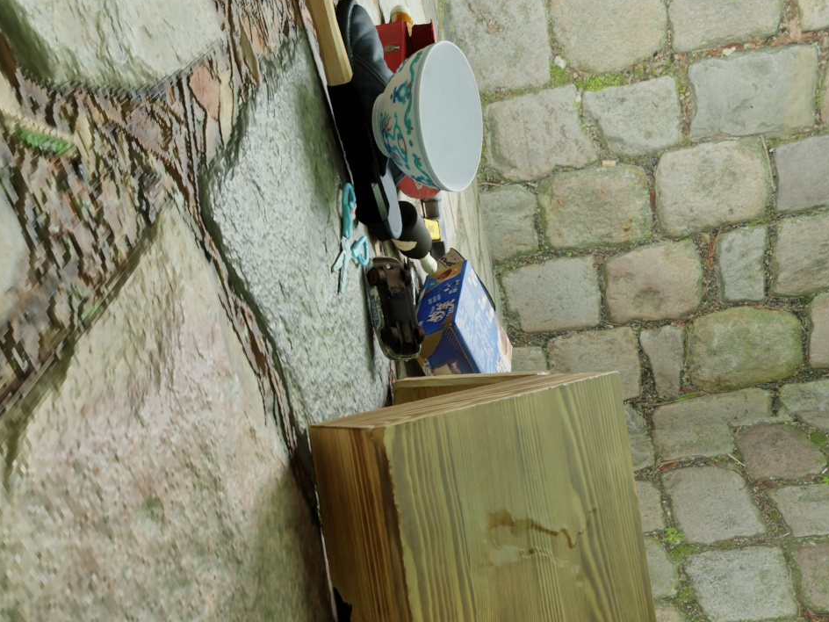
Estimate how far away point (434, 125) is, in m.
0.765
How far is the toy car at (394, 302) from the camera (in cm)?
83.0
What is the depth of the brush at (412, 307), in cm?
107.0
